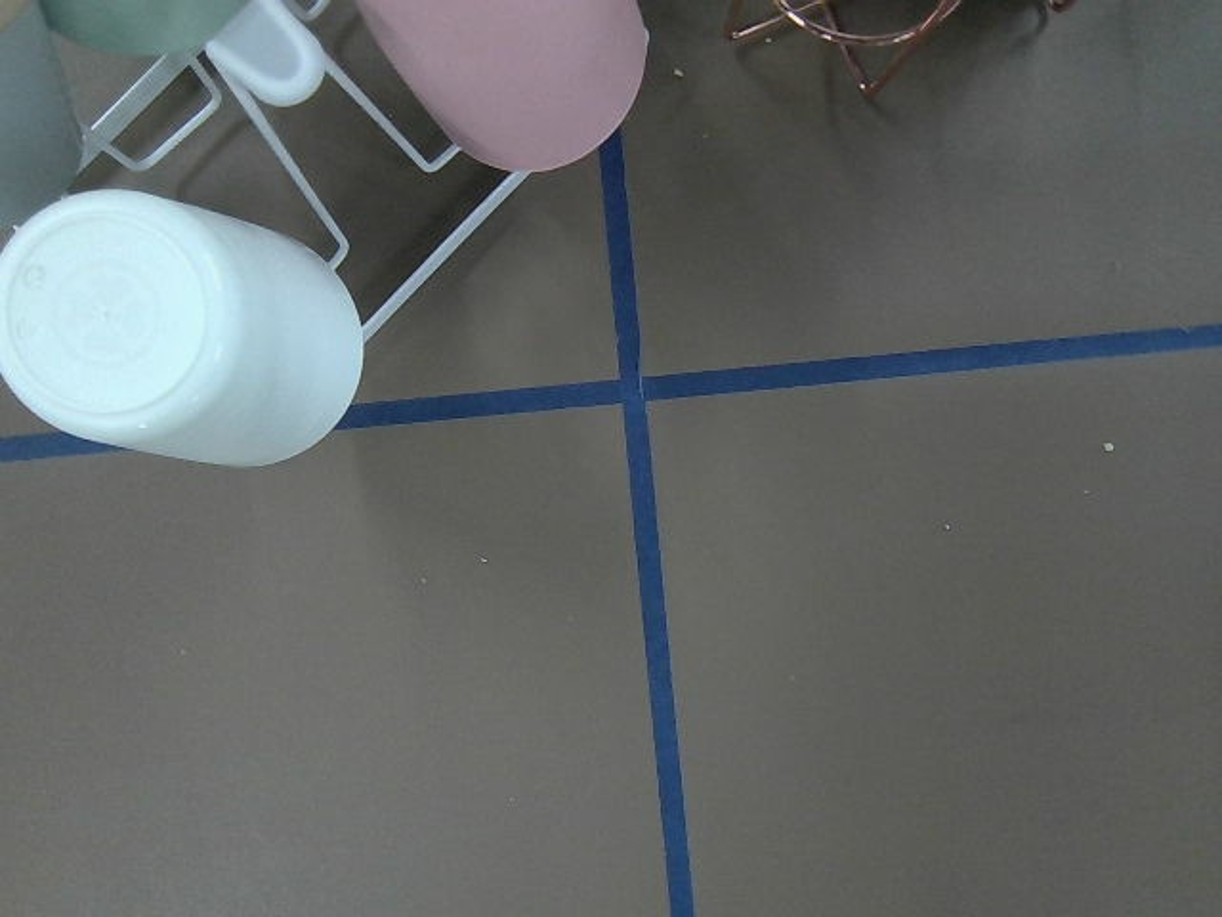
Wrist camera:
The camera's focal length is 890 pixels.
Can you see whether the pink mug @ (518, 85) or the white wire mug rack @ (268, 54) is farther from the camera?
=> the pink mug
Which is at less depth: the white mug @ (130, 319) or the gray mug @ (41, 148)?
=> the white mug
